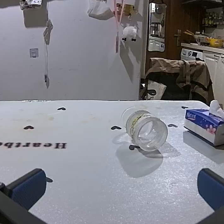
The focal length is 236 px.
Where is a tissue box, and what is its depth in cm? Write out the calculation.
Position in the image: (210, 126)
Edges: (204, 140), (214, 115)
Span in pixels = sqrt((214 - 204)^2 + (140 - 115)^2) = 27 px
Real span ≈ 6.3 cm
Depth = focal length * real span / span in pixels = 236 * 6.3 / 27 = 55.1 cm
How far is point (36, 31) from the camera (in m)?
1.28
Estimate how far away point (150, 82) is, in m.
1.47
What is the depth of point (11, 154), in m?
0.45
